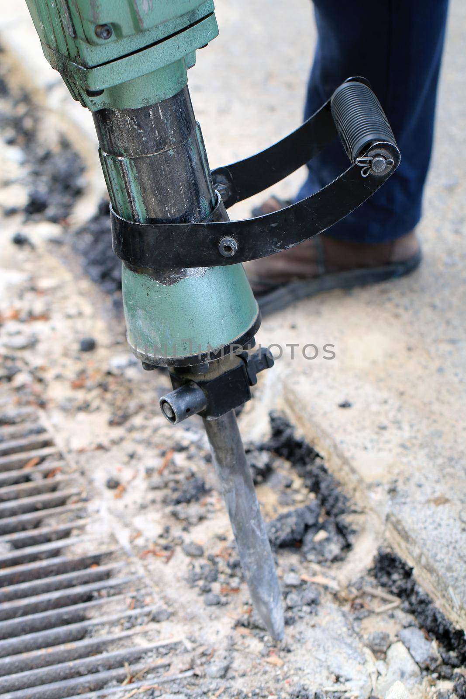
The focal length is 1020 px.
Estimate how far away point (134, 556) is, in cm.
110.8
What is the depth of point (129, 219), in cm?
81.1
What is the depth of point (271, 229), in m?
0.80
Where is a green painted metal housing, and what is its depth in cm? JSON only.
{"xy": [187, 313], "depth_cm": 82.1}
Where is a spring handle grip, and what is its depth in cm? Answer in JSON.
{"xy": [359, 119], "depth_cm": 78.0}
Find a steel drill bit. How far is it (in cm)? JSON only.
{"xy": [246, 519], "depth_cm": 95.4}
